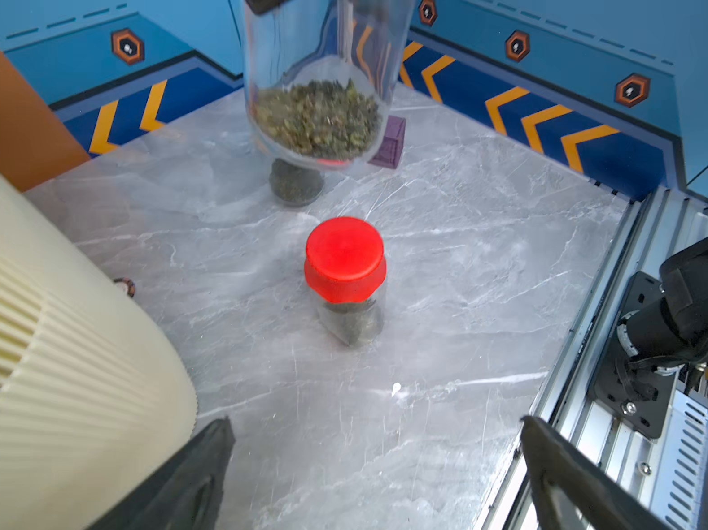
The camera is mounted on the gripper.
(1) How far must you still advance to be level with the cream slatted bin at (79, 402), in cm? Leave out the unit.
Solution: 4.6
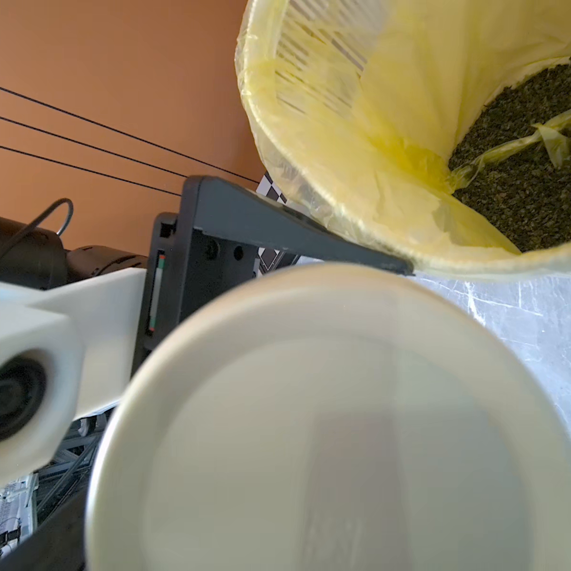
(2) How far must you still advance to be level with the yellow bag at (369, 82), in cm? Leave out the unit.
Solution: 24.5
